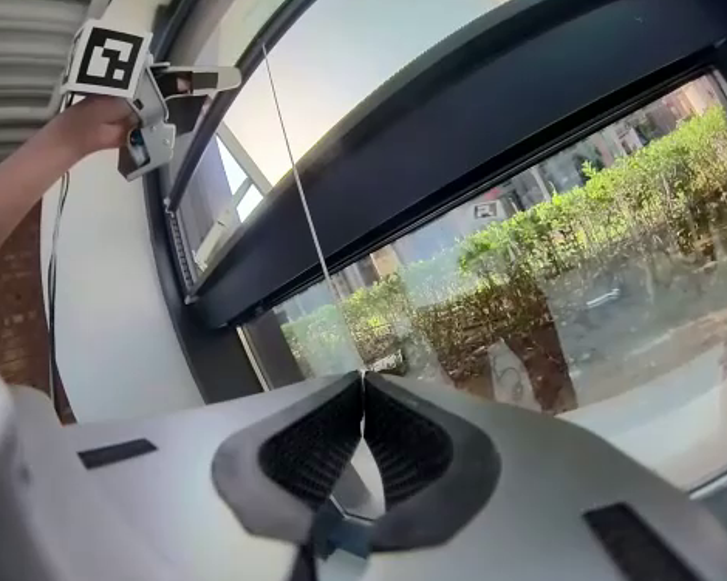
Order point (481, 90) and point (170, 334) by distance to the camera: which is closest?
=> Point (481, 90).
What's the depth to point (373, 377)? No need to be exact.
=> 11 cm.
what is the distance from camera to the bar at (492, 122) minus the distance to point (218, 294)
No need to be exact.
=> -24 cm.
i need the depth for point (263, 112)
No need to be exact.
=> 51 cm.
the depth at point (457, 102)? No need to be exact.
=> 12 cm.
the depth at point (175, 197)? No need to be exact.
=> 39 cm.
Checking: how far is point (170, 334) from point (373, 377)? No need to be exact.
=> 51 cm.
